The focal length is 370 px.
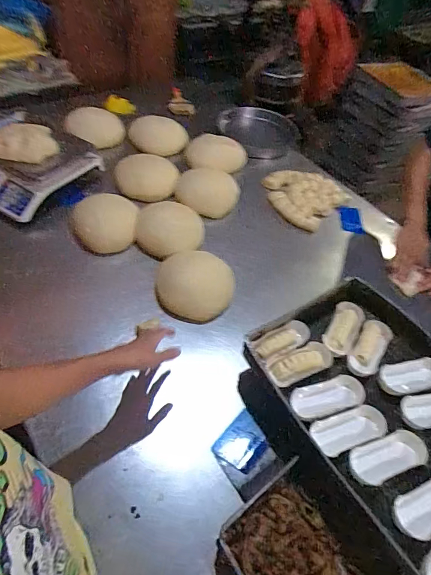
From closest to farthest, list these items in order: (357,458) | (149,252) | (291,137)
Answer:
(357,458) < (149,252) < (291,137)

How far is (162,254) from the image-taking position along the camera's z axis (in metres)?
1.02

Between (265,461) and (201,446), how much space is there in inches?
5.01

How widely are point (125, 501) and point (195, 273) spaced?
0.54 metres

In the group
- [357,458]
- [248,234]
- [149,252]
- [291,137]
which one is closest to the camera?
[357,458]

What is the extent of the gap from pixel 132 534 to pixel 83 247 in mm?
709

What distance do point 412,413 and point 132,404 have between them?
0.56 m

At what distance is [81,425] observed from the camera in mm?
734

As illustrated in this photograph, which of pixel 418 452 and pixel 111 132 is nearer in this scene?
pixel 418 452

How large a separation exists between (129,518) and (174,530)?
8.1 cm

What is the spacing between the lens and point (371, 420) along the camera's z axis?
723mm

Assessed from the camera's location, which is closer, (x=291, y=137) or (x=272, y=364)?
(x=272, y=364)

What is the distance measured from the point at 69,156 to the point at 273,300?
745mm

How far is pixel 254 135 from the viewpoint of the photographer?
1481mm

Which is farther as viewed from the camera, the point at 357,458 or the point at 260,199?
the point at 260,199

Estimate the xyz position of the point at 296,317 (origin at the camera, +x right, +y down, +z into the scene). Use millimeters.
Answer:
(182, 68, 844)

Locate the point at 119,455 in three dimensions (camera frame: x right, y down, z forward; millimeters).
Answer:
(-183, 322, 716)

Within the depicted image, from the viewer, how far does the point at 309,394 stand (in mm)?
747

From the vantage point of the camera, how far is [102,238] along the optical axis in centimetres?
105.3

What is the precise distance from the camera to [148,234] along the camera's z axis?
1049mm

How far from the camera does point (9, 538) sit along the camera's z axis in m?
0.27

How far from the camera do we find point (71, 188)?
1105mm

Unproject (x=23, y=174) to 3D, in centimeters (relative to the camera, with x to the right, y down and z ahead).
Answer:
(-55.4, -32.6, 107.9)
